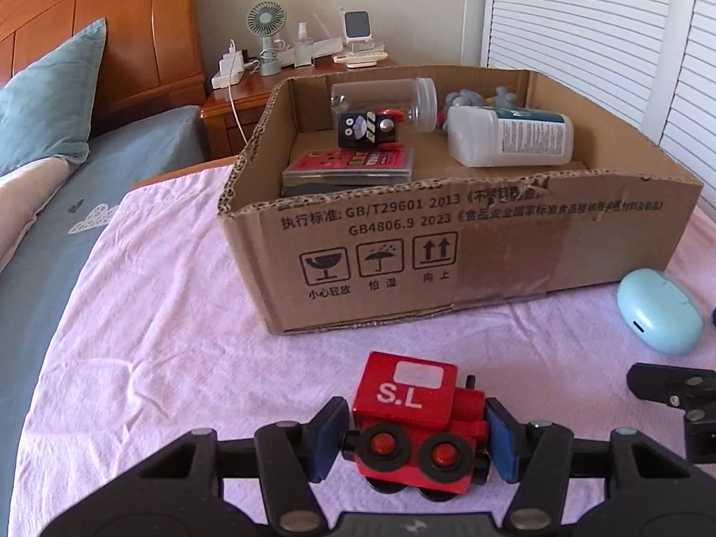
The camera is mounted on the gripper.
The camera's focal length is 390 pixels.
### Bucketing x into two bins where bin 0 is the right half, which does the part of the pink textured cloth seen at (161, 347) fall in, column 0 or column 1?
Column 1

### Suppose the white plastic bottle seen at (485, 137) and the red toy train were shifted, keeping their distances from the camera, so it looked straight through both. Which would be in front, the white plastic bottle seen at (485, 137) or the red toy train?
The red toy train

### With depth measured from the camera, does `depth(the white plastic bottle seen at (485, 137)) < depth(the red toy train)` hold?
No

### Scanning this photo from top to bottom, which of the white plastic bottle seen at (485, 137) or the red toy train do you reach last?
The red toy train

